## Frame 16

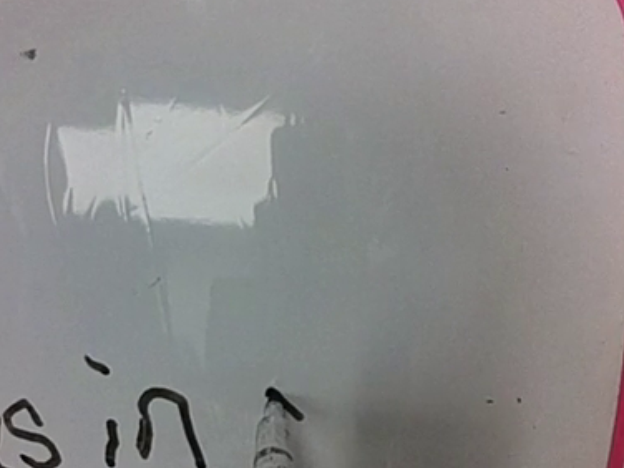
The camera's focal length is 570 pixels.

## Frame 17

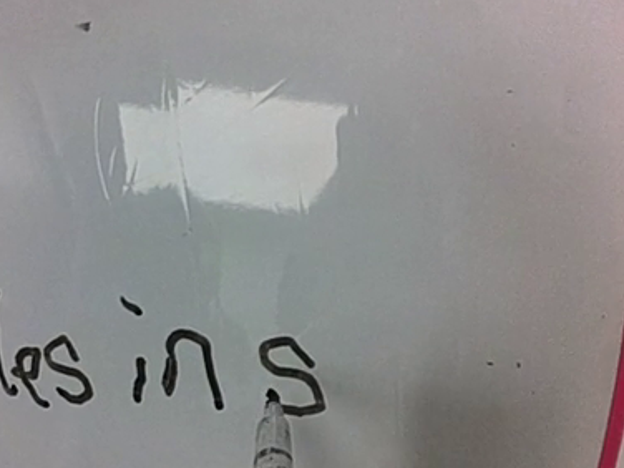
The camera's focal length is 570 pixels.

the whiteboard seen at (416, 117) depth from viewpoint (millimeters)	147
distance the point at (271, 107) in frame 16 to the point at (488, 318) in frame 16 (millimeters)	74
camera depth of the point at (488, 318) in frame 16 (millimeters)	138
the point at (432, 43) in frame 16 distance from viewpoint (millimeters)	130
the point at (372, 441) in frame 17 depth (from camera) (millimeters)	162
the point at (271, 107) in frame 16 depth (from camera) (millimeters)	132
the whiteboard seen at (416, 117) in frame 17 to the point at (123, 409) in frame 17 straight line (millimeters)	125
